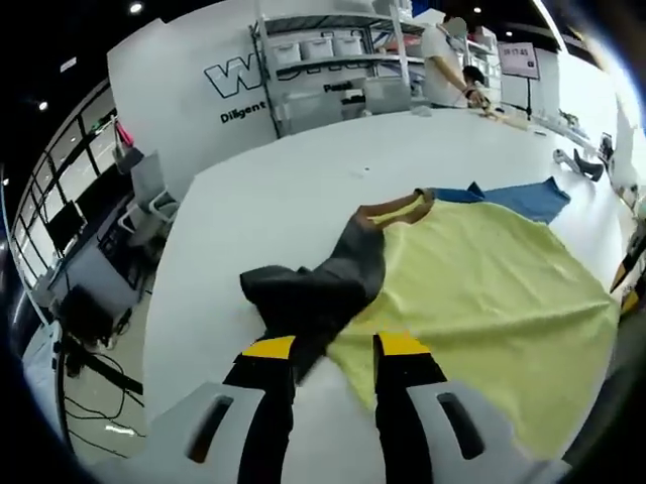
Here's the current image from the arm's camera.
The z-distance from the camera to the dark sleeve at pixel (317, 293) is 17.3 cm.
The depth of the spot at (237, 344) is 19.4 cm.
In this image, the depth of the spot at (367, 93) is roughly 177.9 cm.
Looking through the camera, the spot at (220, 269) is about 28.6 cm away.
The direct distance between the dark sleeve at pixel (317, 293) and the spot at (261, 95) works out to 257.5 cm.
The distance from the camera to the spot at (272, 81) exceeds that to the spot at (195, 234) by 105.7 cm.
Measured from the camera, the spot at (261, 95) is 194.5 cm away.
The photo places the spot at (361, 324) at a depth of 18.6 cm.
